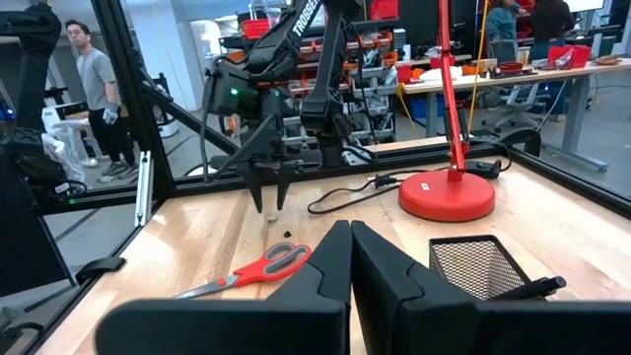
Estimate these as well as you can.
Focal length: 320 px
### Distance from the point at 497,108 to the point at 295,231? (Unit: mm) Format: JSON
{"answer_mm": 3775}

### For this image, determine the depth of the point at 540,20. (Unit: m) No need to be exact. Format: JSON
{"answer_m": 3.18}

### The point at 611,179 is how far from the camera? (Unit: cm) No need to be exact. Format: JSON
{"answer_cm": 215}

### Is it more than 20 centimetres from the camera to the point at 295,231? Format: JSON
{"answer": true}

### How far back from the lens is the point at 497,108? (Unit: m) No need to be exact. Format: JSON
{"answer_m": 3.54}

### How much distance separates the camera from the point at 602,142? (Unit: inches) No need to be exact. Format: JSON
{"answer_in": 109}

